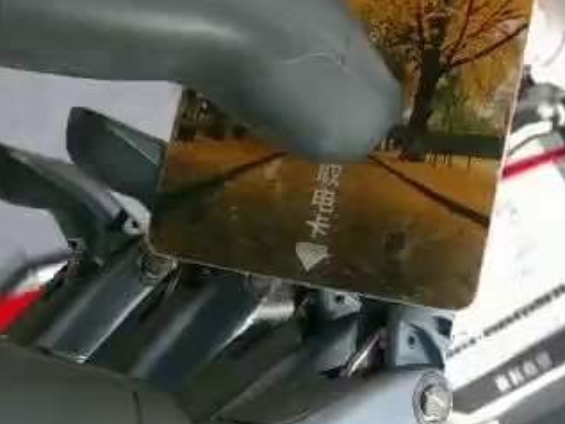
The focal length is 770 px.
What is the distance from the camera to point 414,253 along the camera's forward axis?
4.71 inches

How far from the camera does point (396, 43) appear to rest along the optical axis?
12.0 centimetres

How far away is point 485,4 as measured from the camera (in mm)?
117

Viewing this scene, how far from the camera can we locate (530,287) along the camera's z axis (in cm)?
557.3

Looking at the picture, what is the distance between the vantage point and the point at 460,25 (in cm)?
11.8

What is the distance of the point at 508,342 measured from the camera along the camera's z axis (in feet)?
17.896

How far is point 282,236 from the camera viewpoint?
124 mm

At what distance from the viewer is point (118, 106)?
254.4 centimetres

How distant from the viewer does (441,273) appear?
0.391ft
